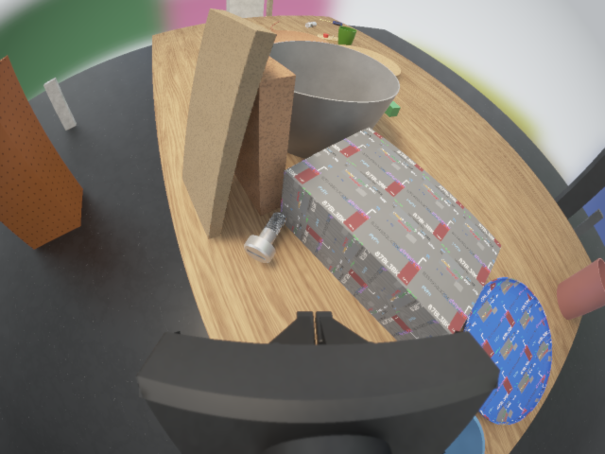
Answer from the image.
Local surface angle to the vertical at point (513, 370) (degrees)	90°
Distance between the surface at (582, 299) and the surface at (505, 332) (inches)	9 inches
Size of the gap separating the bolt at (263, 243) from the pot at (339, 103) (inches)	5 inches
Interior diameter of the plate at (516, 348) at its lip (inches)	9 inches
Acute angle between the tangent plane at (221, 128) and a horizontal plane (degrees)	73°
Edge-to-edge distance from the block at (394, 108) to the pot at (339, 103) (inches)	4 inches
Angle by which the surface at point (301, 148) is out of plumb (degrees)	13°
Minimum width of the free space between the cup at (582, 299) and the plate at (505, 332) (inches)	4 inches
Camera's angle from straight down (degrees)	32°
